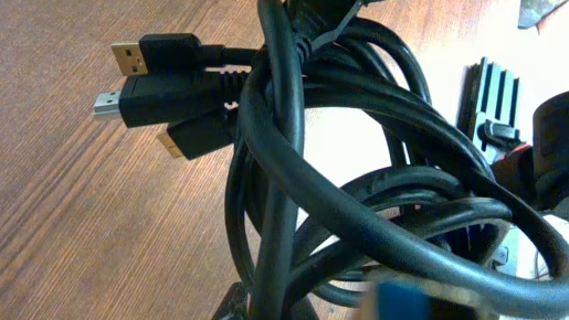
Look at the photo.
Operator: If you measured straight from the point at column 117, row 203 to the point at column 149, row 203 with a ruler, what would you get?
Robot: Approx. 2.5cm
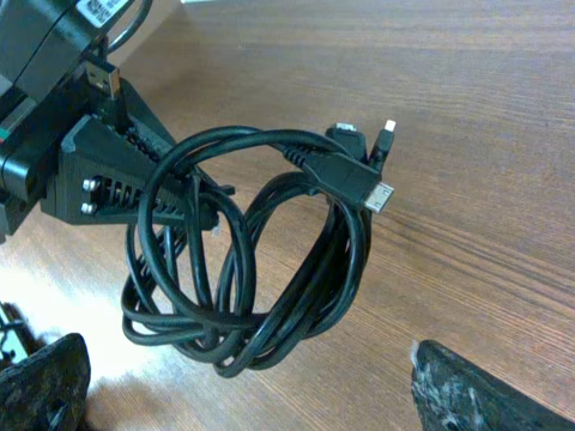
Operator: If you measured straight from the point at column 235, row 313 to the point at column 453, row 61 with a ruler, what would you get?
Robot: Approx. 44.6cm
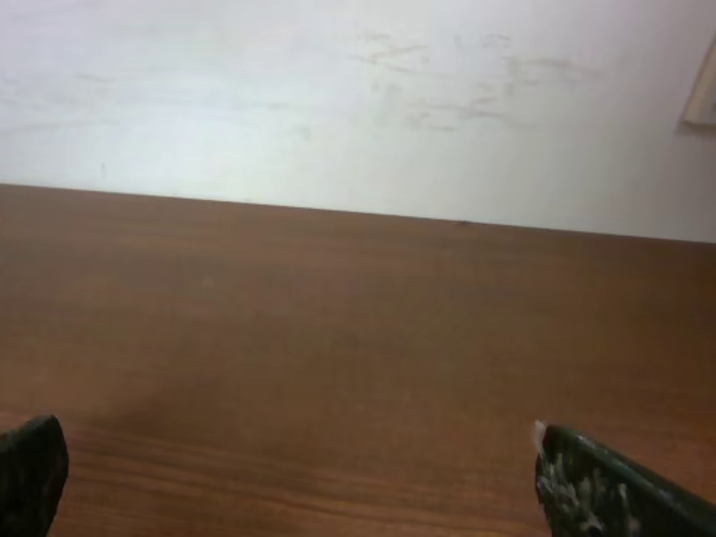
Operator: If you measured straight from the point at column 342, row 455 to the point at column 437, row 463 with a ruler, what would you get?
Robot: Approx. 5.8cm
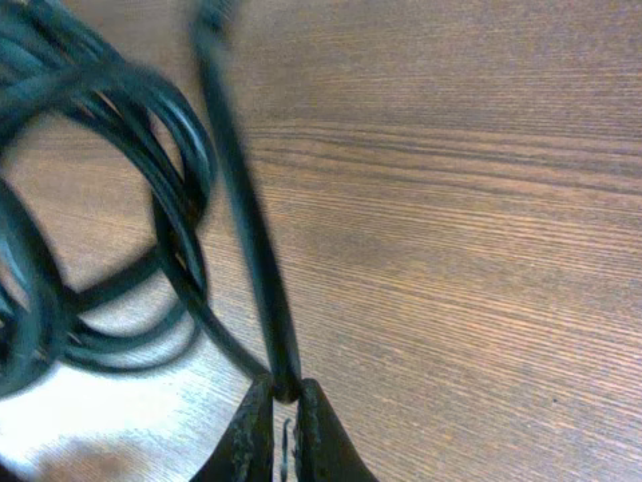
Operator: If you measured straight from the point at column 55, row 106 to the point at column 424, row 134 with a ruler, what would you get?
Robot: Approx. 21.8cm
